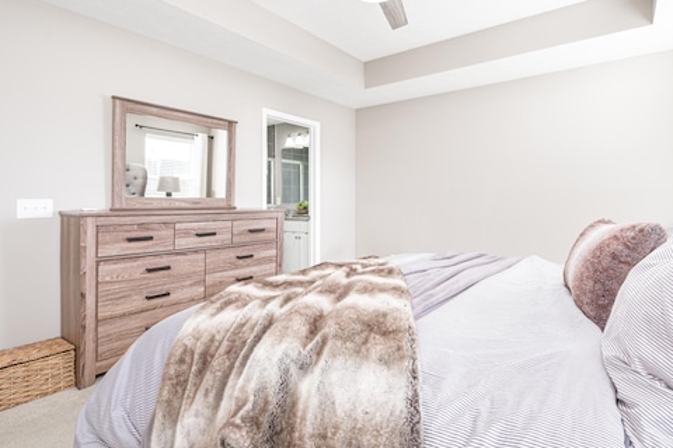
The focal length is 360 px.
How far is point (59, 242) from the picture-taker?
2.65 metres

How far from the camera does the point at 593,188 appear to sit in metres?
3.06

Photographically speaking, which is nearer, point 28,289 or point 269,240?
point 28,289

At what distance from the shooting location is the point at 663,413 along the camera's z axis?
60 cm

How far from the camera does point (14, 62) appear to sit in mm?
2412

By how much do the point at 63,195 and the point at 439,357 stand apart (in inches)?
108

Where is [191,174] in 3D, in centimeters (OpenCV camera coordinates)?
(-119, -43, 322)

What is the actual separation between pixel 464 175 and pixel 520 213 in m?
0.72

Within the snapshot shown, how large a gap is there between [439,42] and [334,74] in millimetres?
1072

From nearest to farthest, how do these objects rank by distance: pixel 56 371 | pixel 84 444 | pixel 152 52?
pixel 84 444 < pixel 56 371 < pixel 152 52

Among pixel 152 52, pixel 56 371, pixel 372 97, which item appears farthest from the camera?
pixel 372 97

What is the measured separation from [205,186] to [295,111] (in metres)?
1.37

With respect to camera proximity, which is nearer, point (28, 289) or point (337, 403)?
point (337, 403)

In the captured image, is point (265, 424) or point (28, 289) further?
point (28, 289)

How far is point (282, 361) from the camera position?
85 centimetres

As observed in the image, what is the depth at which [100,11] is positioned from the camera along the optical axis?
2.56 m

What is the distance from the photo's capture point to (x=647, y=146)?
2784 millimetres

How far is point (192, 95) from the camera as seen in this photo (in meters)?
3.23

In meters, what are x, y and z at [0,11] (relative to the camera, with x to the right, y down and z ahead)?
(-1.97, -1.28, 2.34)

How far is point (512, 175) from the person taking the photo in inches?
138

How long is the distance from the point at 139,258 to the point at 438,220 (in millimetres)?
2888

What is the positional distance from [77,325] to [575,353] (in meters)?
2.64

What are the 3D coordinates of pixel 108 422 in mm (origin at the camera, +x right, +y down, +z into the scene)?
(-635, 559, 1171)
